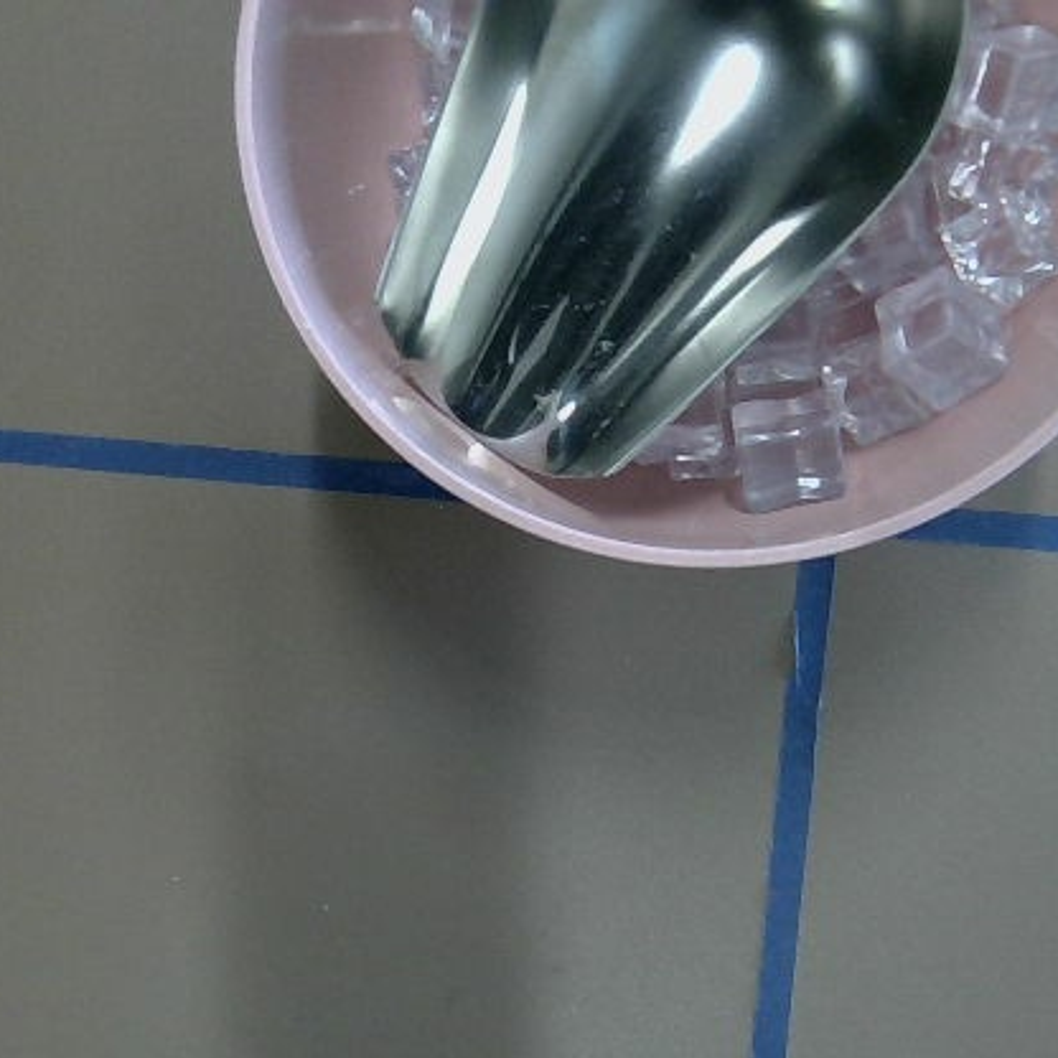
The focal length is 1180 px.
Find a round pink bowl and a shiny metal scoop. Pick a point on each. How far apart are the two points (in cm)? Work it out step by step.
Round pink bowl: pixel (326, 64), depth ≈ 28.0 cm
Shiny metal scoop: pixel (649, 171), depth ≈ 25.9 cm
Gap in the image plane ≈ 8.2 cm
Depth gap = 28.0 − 25.9 = 2.1 cm
Straight-line distance = √(gap in the image plane² + depth gap²) = √(8.2² + 2.1²) = 8.5 cm
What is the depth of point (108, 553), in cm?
35.5
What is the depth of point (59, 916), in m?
0.359
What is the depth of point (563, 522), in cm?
25.2
